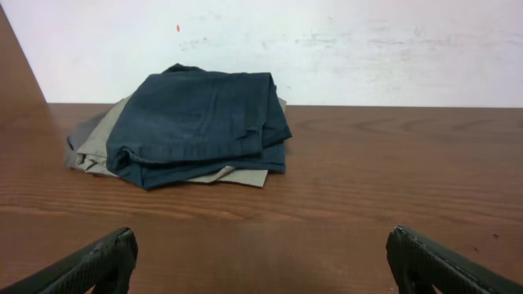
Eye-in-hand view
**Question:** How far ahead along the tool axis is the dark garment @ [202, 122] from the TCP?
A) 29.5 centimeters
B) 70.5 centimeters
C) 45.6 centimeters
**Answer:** A

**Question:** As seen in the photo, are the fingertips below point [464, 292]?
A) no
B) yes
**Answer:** A

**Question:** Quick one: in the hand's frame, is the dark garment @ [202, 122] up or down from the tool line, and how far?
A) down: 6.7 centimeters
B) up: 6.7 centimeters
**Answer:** A

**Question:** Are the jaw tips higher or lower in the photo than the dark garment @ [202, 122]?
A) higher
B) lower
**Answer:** B

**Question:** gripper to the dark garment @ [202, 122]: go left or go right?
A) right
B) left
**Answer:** B

